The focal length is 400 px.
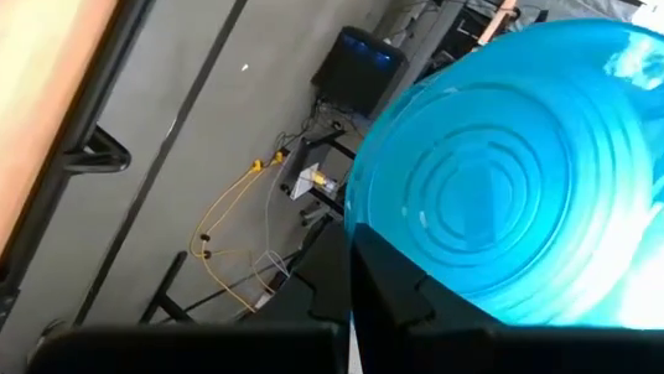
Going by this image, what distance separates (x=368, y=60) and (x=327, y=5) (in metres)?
0.494

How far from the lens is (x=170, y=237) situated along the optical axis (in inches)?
94.59

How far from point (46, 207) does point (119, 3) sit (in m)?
0.218

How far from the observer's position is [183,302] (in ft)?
10.453

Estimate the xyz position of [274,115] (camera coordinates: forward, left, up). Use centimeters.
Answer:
(259.8, 37.8, 46.5)

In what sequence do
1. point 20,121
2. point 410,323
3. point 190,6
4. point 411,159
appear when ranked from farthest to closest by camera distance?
point 190,6 > point 20,121 > point 411,159 > point 410,323

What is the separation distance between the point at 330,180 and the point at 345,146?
33.7 cm

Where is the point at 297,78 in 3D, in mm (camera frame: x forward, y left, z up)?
(2576, 223, 701)

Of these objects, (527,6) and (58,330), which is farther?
(527,6)

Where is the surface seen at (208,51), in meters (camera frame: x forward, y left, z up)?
(1.730, 0.545, 0.598)

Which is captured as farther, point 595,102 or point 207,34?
point 207,34

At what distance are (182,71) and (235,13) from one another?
13.69 inches

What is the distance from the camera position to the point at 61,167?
37.9cm

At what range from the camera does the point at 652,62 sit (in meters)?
0.126

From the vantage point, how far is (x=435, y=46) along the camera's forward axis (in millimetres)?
2832

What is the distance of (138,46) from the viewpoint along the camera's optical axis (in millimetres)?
1406

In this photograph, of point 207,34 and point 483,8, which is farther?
point 483,8

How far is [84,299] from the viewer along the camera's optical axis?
6.686 ft

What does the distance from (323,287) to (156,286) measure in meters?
2.887

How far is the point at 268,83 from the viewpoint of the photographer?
2310 millimetres

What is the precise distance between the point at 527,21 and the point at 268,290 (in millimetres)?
4075

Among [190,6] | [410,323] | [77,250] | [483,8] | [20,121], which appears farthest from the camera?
[483,8]

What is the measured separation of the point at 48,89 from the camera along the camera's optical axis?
33.6 cm
